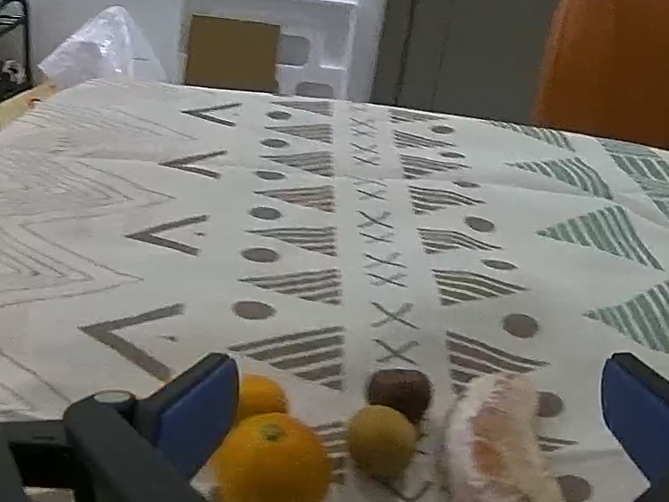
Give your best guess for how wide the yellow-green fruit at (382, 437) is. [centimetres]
About 2.6 centimetres across.
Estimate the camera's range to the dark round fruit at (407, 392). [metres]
It's roughly 0.248 metres from the lens.
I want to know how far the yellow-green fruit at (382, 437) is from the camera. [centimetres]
That's 22.5 centimetres.
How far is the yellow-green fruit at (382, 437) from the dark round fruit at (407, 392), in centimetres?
It's about 2.6 centimetres.
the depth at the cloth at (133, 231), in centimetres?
Roughly 33.0 centimetres.
